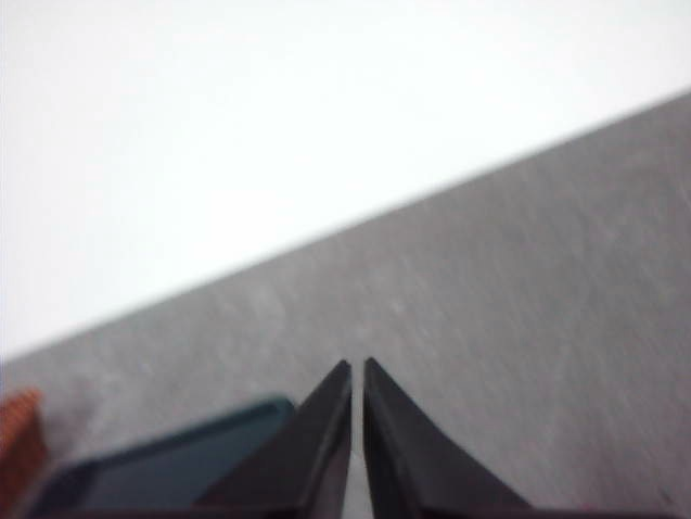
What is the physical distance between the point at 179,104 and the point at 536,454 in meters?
0.62

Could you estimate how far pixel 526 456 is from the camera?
0.30 meters

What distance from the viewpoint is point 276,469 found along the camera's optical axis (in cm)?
7.5

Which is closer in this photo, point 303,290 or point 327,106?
point 303,290

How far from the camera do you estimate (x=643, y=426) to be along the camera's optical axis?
280 millimetres

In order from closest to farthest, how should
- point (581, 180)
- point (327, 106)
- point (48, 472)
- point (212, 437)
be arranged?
point (212, 437)
point (48, 472)
point (581, 180)
point (327, 106)

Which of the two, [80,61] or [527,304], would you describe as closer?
[527,304]

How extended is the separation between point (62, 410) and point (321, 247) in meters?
0.40

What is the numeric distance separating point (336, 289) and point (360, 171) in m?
0.21

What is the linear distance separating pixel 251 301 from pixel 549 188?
412 millimetres

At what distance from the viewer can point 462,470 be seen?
0.07m

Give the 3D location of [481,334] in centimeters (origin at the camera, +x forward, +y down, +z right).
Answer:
(41.0, 6.4, 11.4)

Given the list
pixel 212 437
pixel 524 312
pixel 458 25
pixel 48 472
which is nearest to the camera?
pixel 524 312

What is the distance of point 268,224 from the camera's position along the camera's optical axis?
0.76m

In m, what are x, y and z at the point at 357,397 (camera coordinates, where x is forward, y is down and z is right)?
(0.406, 0.115, 0.010)

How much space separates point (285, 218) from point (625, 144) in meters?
0.47

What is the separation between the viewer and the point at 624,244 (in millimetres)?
436

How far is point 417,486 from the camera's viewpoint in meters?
0.07

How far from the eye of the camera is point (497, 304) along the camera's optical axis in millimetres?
437

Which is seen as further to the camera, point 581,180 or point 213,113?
point 213,113

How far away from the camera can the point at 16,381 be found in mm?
776

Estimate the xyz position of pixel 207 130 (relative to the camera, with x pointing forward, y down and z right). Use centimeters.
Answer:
(69.8, -18.2, -19.5)

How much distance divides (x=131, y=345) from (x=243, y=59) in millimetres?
429
